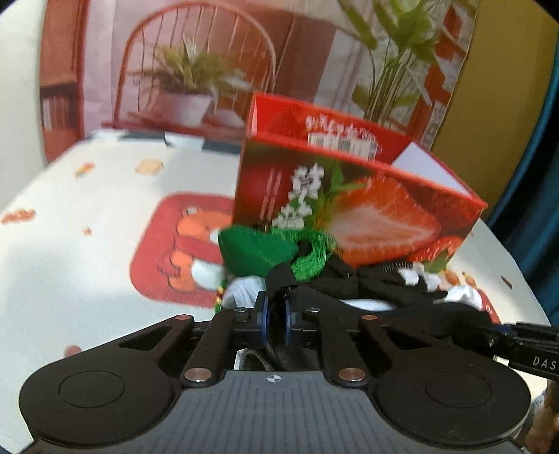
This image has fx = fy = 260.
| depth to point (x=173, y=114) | 23 inches |
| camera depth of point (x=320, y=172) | 9 inches |
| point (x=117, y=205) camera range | 11 inches |
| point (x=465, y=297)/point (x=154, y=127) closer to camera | point (x=465, y=297) |
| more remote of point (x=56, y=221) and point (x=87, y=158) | point (x=87, y=158) |
